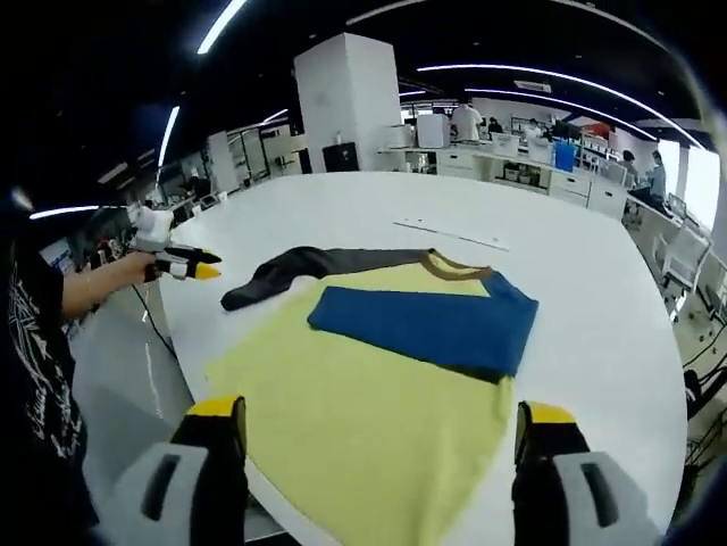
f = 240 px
<question>For this photo, is the spot at x=358, y=221 or the spot at x=324, y=188 closer to the camera?</question>
<answer>the spot at x=358, y=221</answer>
<question>which one is more distant the spot at x=326, y=443 or the spot at x=244, y=275</question>
<answer>the spot at x=244, y=275</answer>
<question>Less than 10 centimetres between the lens and the spot at x=264, y=474? Yes or no?</question>
<answer>no</answer>
<question>Please compute the straight-line distance between the spot at x=324, y=188 and the spot at x=337, y=328. (Unit: centimetres)</question>
<answer>93.1 centimetres</answer>
<question>Is the spot at x=337, y=328 in front of the spot at x=265, y=412, as seen from the camera? Yes or no?</question>
<answer>no</answer>
